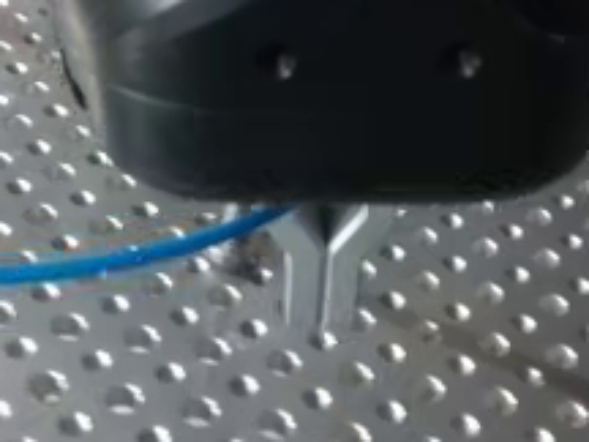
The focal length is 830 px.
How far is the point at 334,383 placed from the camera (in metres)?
0.22

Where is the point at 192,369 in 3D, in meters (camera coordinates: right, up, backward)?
(-0.027, -0.039, -0.216)

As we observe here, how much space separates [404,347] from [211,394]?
0.06 m

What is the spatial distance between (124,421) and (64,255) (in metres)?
0.06

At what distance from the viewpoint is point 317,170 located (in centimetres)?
8.8

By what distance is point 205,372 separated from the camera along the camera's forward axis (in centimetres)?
21.6

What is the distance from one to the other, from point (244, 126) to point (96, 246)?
168 mm

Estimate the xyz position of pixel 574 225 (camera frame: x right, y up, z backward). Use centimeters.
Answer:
(9.3, -0.2, -28.2)

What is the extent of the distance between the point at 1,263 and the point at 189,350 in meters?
0.06

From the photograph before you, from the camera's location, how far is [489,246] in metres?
0.27

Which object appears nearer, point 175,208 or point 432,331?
point 432,331

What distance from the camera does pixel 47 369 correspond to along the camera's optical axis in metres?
0.21

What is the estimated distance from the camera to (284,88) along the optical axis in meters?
0.08

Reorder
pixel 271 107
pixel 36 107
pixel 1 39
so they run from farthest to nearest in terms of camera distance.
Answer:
pixel 1 39, pixel 36 107, pixel 271 107

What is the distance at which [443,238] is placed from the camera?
267mm

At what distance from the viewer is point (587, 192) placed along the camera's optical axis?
301 millimetres

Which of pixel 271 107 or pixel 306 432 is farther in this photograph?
pixel 306 432

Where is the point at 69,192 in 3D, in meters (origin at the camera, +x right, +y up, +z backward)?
(-0.070, 0.009, -0.257)

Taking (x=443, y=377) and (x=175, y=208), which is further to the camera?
(x=175, y=208)

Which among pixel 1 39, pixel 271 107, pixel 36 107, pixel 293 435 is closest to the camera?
pixel 271 107

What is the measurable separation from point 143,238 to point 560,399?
12.7 centimetres

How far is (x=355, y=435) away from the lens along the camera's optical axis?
0.21 meters

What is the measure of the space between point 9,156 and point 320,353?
0.12 meters
